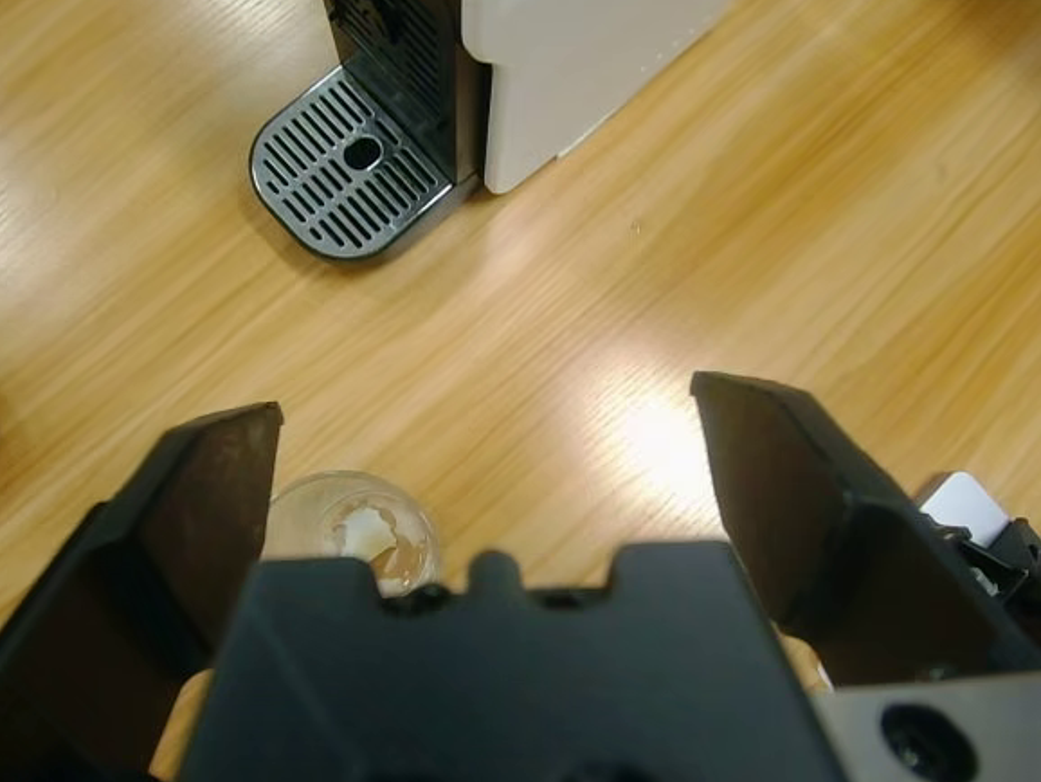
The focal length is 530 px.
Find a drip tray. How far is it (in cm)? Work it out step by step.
Pixel: (343, 175)
Edges: (282, 110), (397, 237)
Apparent size = √((397 - 282)² + (237 - 110)²) = 171 px
Physical size ≈ 8.3 cm
Depth = focal length × physical size / apparent size = 530 × 8.3 / 171 = 25.7 cm
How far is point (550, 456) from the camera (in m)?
0.278
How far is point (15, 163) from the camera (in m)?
0.274
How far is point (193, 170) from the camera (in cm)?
28.0
